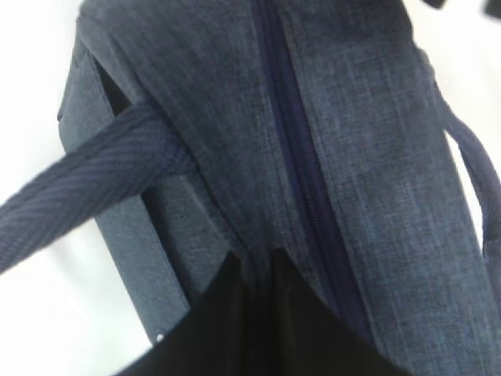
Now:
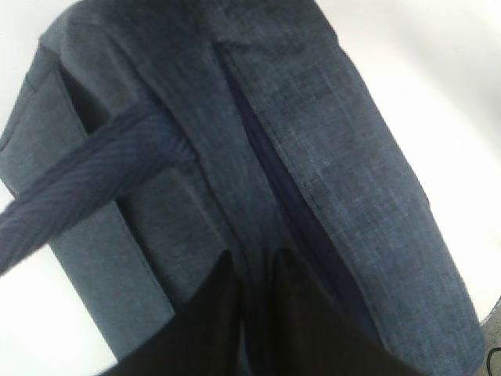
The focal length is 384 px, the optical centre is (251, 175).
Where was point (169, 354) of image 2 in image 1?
on the gripper
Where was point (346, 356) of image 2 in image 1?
on the gripper
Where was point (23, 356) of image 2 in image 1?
[102, 311]
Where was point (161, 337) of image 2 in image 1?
on the gripper
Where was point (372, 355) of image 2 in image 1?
on the gripper
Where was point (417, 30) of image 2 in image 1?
out of view
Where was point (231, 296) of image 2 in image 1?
on the gripper
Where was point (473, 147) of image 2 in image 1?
out of view
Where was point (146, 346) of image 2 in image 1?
on the gripper
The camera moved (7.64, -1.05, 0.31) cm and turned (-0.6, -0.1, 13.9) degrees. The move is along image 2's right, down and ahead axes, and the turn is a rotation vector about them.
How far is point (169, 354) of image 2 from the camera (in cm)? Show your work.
Same point in image 1: it moves with the camera, so can't triangulate
Depth ≈ 6.7 cm
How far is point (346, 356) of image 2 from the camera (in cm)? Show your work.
Same point in image 1: it moves with the camera, so can't triangulate
Depth ≈ 6.6 cm
